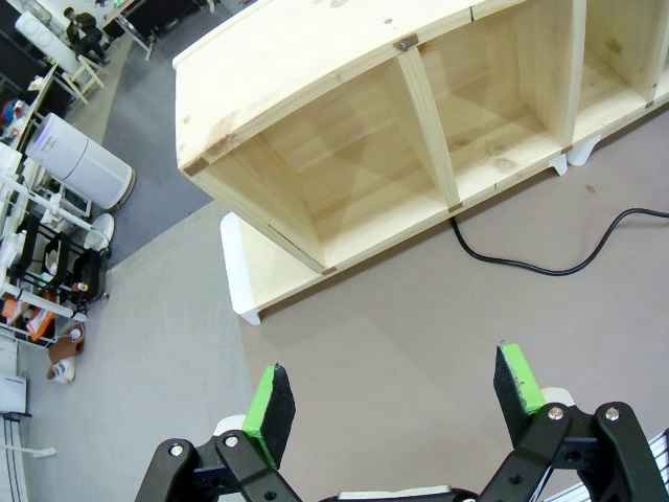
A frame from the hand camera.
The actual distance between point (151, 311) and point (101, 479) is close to 109 centimeters.
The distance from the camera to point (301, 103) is 26 centimeters.
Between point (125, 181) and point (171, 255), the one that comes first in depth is point (171, 255).
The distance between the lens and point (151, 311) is 192 centimeters.
